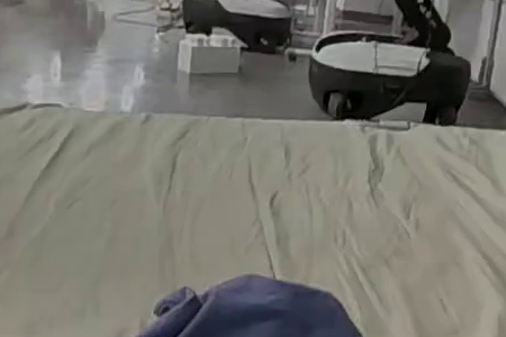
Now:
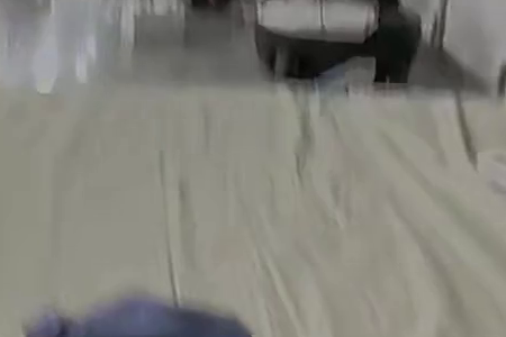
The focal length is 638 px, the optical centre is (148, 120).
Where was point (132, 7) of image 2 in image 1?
[188, 41]
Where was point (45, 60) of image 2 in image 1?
[91, 90]
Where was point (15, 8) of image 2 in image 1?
[68, 39]
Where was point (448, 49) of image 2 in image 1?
[495, 92]
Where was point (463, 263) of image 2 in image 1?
out of view
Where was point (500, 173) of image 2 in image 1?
out of view
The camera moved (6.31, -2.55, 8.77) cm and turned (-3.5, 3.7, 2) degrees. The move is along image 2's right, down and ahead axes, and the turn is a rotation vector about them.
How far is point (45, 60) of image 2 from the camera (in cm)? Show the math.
In image 1: (91, 90)
Lens distortion: small
Without the rotation = (91, 90) rotated by (3.5, -3.7, -2) degrees = (47, 53)
Parallax in y = 53 - 60 = -7 px, too small to triangulate
Depth: about 309.0 cm
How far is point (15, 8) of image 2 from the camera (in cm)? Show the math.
In image 1: (68, 39)
Lens distortion: small
Without the rotation = (68, 39) rotated by (3.5, -3.7, -2) degrees = (21, 2)
Parallax in x = 21 - 15 = 6 px, too small to triangulate
Depth: about 418.2 cm
